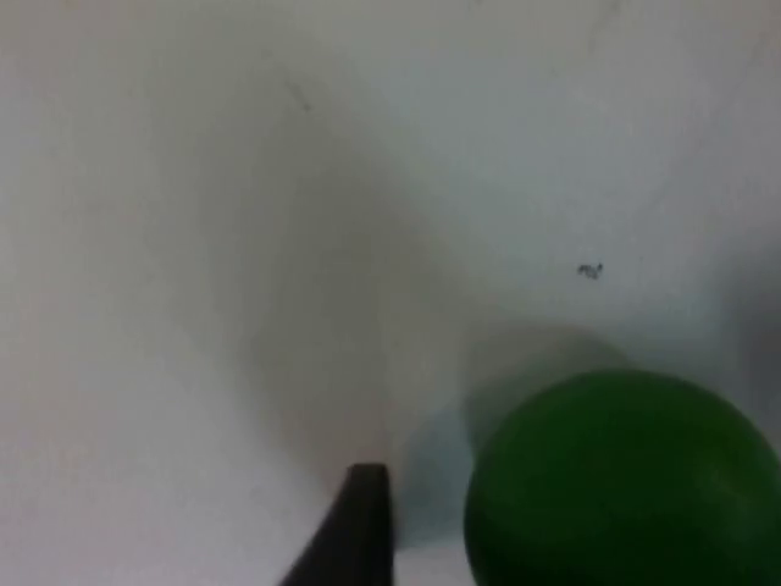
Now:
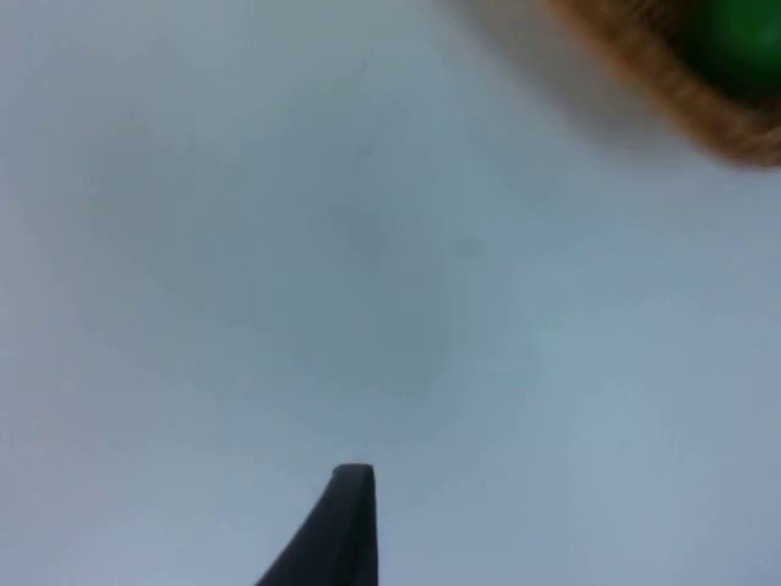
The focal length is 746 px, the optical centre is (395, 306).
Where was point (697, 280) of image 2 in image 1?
out of view
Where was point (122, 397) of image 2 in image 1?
out of view
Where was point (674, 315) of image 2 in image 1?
out of view
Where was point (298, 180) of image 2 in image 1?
[406, 405]
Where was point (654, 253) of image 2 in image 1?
out of view
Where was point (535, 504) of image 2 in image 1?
out of view
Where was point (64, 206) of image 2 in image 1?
out of view
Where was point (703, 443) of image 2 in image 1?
out of view
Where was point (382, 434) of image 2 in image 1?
out of view
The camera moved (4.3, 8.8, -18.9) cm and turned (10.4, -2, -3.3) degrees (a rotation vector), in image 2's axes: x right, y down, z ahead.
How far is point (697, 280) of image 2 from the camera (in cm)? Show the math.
Match in image 1: out of view, so can't triangulate
Estimated depth ≈ 31.0 cm
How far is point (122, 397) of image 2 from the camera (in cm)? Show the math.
Match in image 1: out of view, so can't triangulate
Estimated depth ≈ 29.7 cm
